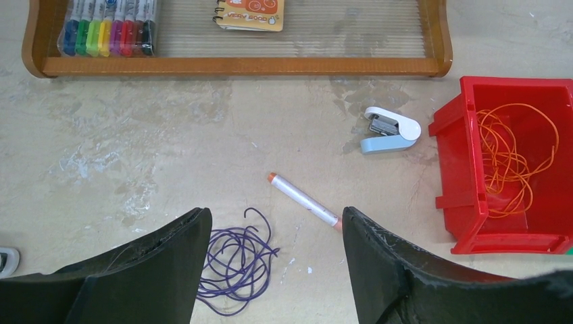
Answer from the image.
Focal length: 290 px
- the pale blue stapler left/right from fingers: 13 cm to the right
- end effector lateral offset to the red bin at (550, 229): 29 cm to the right
- the red bin depth value: 31 cm
